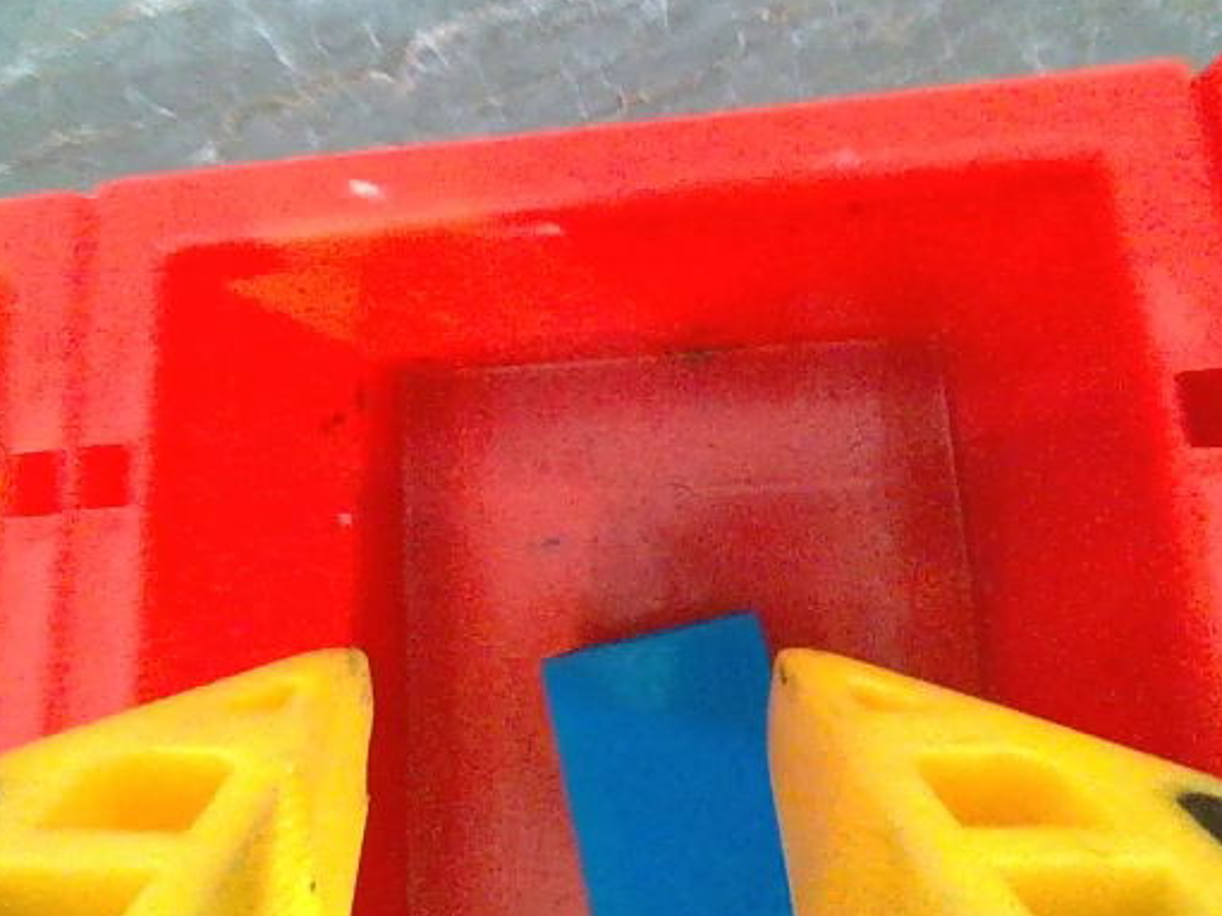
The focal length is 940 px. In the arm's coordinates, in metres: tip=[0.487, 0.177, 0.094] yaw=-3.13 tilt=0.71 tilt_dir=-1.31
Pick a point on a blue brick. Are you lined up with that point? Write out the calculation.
Blue brick: at (670, 785)
Spot straight below the gripper: (628, 657)
Error right in the image ≈ 0.006 m
Error up in the image ≈ -0.017 m
Image right, in the arm's axes = (cos(yaw), sin(yaw)) = (cos(-3.13), sin(-3.13)) = (-1.000, -0.012)
Image up, in the arm's axes = (-sin(yaw), cos(yaw)) = (0.012, -1.000)
Move = error right × image right + error up × image up = 0.006 × (-1.000, -0.012) + (-0.017) × (0.012, -1.000) = (-0.006, 0.017) m
Goal = tip + move = (0.487, 0.177) + (-0.006, 0.017) = (0.481, 0.194) m
Distance to move = √((-0.006)² + 0.017²) = 0.018 m
Lined up (within 0.02 m)? 0.018 < 0.02, so yes
